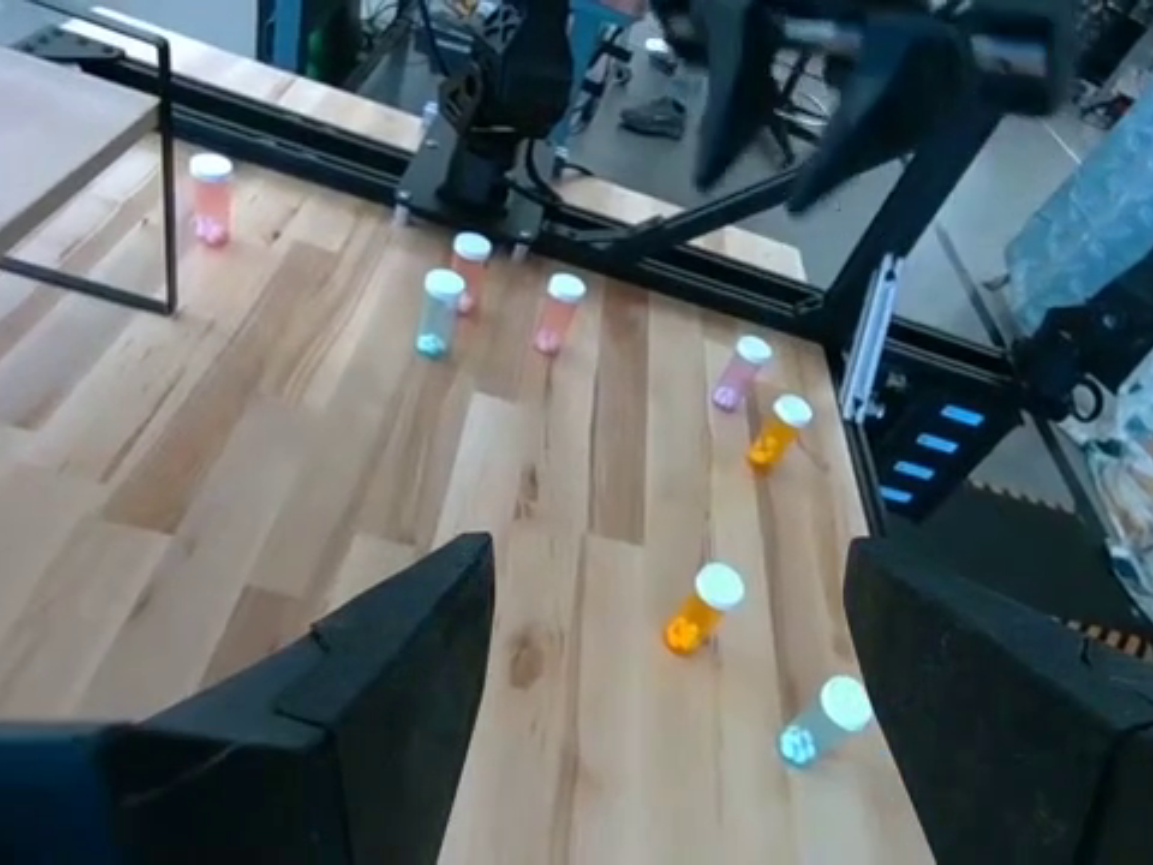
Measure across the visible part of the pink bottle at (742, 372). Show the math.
Real span ≈ 6.7 cm
Edges: (723, 410), (759, 339)
Span in pixels = √((759 - 723)² + (410 - 339)²) = 80 px
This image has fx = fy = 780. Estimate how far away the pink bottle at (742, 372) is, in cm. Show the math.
Distance from the camera = focal length × real span / span in pixels = 780 × 6.7 / 80 = 65.3 cm
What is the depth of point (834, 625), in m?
0.523
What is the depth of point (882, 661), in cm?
9.5
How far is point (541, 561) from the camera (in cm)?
48.0
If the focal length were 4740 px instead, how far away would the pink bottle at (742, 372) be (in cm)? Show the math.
Distance from the camera = focal length × real span / span in pixels = 4740 × 6.7 / 80 = 397.0 cm
